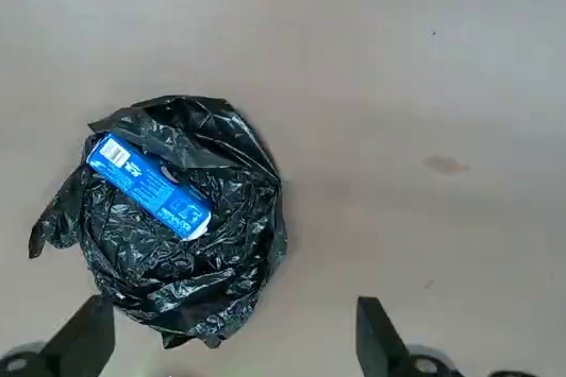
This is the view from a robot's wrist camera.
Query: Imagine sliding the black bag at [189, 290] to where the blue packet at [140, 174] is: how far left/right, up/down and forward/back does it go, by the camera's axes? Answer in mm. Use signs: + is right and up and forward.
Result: -53, 181, -80
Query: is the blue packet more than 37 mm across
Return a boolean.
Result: true
